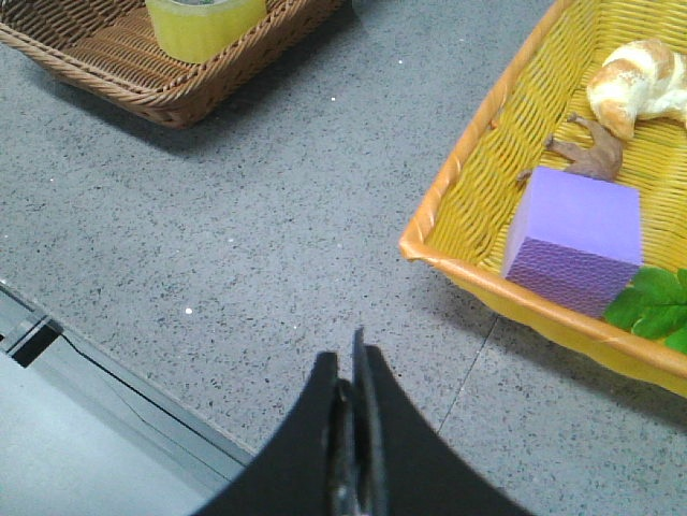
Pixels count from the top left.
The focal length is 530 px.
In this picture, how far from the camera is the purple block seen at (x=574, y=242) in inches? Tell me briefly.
About 11.2 inches from the camera.
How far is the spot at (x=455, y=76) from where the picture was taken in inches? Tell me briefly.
Around 19.8 inches.
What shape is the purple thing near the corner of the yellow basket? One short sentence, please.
It is shaped like a box, with flat faces and straight edges.
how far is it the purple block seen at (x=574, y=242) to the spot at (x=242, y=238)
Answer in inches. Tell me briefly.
Roughly 8.9 inches.
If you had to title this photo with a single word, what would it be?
Baskets
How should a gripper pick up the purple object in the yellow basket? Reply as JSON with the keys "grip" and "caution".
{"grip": "Come down from above and close on two opposite sides", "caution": "Avoid catching the basket's rim or the green leaves beside it"}
